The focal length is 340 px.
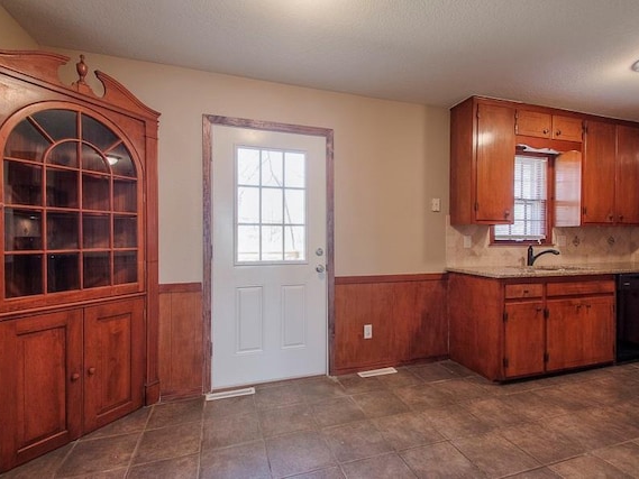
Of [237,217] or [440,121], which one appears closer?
[237,217]

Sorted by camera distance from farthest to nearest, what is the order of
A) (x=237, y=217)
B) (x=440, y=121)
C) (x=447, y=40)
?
(x=440, y=121), (x=237, y=217), (x=447, y=40)

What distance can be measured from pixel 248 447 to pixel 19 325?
132 centimetres

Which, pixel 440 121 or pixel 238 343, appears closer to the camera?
pixel 238 343

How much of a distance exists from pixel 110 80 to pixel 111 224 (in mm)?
883

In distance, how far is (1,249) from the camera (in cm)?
169

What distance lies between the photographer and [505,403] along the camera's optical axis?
2.25 meters

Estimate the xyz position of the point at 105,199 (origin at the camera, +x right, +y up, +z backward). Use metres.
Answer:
(-1.33, 0.25, -2.15)

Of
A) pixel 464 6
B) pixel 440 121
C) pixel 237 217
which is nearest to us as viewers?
pixel 464 6

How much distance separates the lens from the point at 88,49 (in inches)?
88.8

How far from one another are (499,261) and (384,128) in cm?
171

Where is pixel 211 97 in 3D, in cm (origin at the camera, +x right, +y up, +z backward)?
(-79, 105, -252)

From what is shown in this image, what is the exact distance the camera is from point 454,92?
2741 mm

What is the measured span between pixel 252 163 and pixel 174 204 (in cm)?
64

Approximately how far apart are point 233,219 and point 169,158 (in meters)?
0.61

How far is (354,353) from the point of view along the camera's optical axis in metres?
2.84

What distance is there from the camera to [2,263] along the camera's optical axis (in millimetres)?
1693

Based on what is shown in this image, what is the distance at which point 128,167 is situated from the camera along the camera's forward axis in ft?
7.38

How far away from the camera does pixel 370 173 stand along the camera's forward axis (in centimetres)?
288

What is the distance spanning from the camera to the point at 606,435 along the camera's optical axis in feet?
6.05

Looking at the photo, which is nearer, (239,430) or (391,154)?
(239,430)

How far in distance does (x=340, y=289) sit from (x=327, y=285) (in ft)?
0.41

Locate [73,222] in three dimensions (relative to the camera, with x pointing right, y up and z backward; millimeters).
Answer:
(-1416, 98, -2009)
